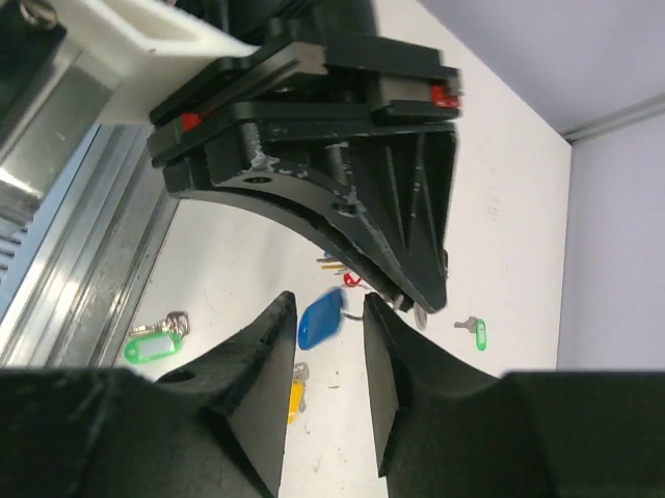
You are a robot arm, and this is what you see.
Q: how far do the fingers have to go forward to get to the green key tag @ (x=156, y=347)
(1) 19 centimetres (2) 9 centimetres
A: 2
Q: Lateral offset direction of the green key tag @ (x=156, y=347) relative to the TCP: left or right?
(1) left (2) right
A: 1
